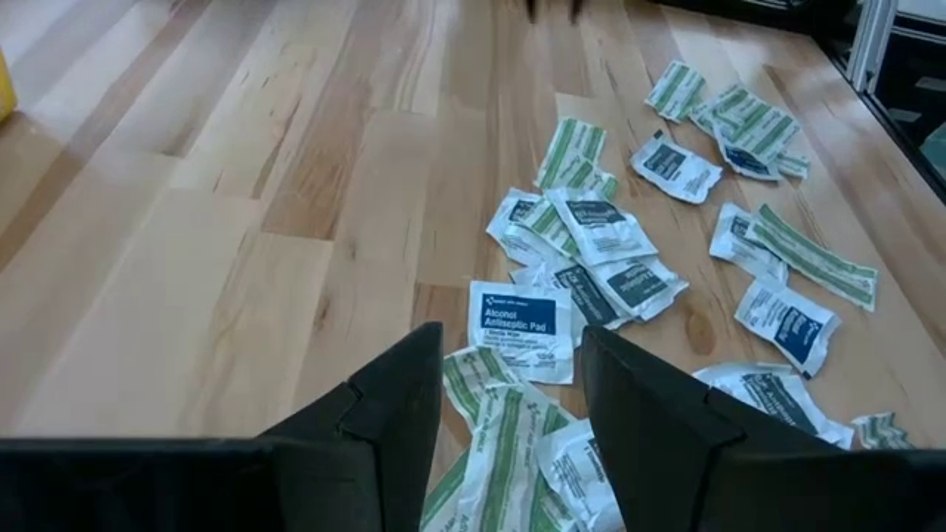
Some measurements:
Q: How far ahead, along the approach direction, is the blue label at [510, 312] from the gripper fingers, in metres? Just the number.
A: 0.121
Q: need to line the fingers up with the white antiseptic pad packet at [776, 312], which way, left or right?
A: right
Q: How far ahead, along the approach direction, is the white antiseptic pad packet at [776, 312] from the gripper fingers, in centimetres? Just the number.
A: 15.1
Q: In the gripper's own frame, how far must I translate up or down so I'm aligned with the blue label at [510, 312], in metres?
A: down 0.046
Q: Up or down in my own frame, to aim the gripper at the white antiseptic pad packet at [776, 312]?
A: down
